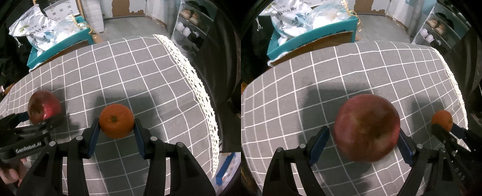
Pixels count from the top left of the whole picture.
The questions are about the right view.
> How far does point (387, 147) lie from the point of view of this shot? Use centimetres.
Roughly 7.7 centimetres.
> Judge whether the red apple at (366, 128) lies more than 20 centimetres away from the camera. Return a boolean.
False
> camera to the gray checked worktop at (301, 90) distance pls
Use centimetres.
Roughly 12.3 centimetres.
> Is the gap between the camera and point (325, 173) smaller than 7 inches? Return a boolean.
True
